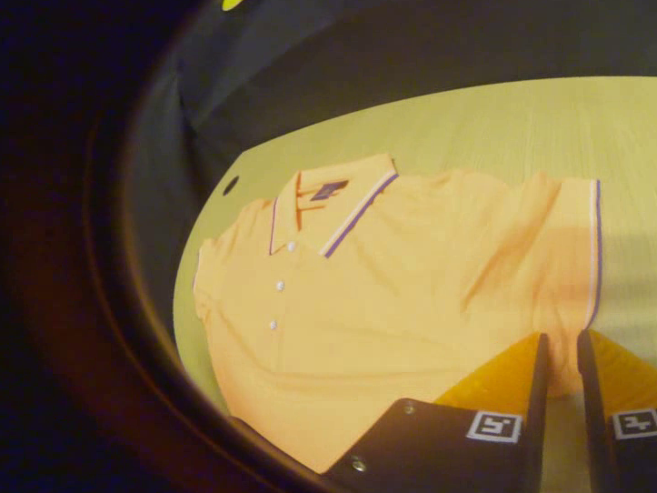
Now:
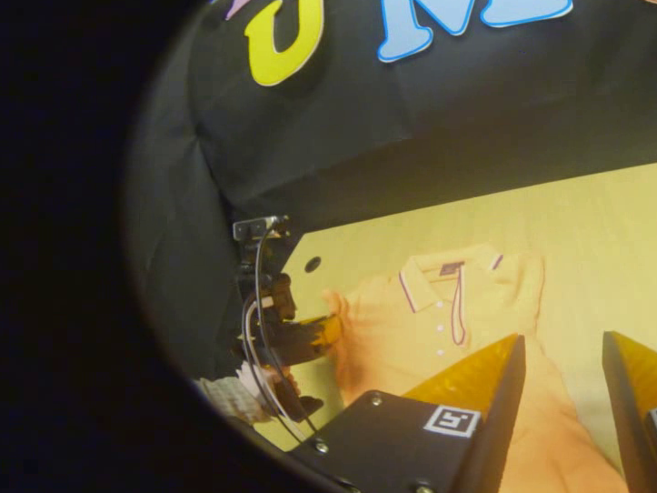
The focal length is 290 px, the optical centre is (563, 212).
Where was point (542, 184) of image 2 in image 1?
[505, 89]
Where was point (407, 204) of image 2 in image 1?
[335, 116]
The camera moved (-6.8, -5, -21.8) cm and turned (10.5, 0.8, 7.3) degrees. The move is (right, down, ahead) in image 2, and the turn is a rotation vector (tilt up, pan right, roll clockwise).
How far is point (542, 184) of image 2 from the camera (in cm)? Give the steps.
Same point in image 1: (505, 89)
Lens distortion: too large to triangulate
Depth ≈ 64.0 cm
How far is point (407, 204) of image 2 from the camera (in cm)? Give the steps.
Same point in image 1: (335, 116)
Lens distortion: too large to triangulate
Depth ≈ 61.6 cm
